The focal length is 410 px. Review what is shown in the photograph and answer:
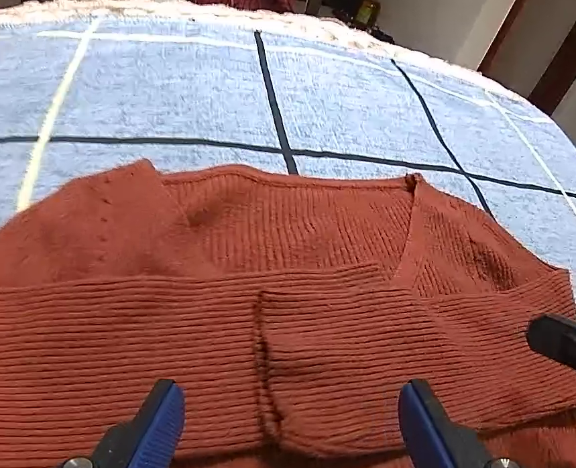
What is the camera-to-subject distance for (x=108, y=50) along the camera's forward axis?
0.315 m

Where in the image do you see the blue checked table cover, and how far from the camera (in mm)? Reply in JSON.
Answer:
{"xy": [161, 97], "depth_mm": 289}

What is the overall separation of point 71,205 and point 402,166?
0.234 meters

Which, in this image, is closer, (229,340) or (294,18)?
(229,340)

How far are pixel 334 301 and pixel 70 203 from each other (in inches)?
5.59

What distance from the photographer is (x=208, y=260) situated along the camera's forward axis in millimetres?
201

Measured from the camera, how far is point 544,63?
7.912ft

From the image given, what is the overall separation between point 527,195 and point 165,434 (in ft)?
1.244

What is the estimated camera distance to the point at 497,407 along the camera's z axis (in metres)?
0.177

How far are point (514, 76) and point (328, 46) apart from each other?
276.6 cm

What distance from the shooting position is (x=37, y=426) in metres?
0.117

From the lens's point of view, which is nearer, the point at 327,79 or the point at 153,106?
the point at 153,106

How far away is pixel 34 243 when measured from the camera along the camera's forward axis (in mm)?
174

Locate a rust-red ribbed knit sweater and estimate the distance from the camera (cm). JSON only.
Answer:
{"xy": [228, 326], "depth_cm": 17.2}

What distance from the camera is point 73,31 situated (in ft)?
1.058

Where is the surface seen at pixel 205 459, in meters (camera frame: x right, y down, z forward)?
(-0.031, 0.084, 0.136)

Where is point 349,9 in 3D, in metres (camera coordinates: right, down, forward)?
(0.480, -1.791, 2.894)

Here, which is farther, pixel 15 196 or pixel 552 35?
pixel 552 35

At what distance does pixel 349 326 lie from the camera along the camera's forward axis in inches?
7.21
